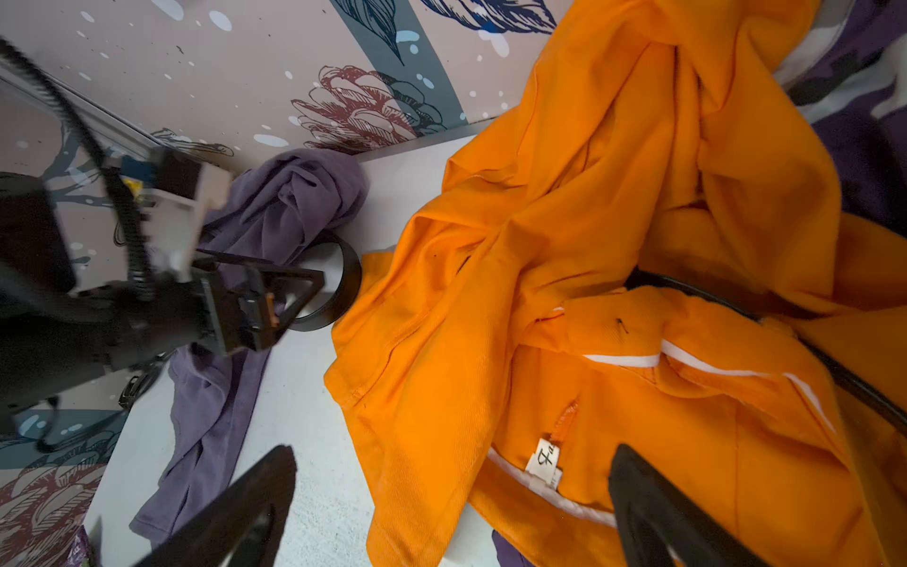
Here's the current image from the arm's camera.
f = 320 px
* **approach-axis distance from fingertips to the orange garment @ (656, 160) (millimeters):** 161
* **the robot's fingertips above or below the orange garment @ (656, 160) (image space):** below
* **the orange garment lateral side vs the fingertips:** right
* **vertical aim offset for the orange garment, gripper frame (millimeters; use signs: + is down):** -60
